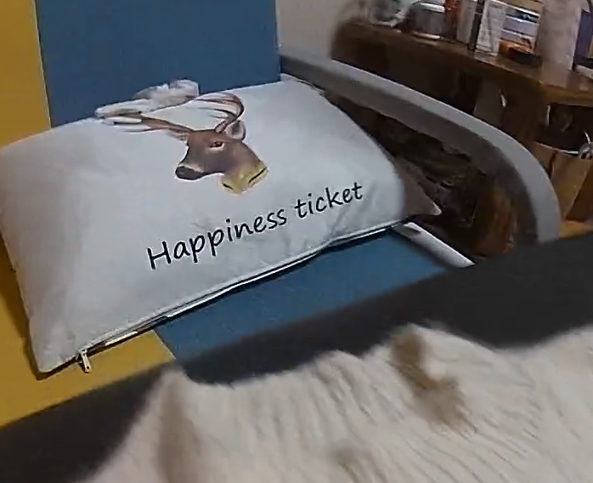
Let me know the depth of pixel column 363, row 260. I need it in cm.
About 64.6 centimeters.
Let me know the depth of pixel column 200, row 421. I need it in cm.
About 17.2 centimeters.
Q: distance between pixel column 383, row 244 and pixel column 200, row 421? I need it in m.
About 0.536 meters.
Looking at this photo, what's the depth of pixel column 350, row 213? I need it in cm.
About 63.9 centimeters.
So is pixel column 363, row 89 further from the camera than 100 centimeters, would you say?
Nope.
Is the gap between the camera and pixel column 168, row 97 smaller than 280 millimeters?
Nope.
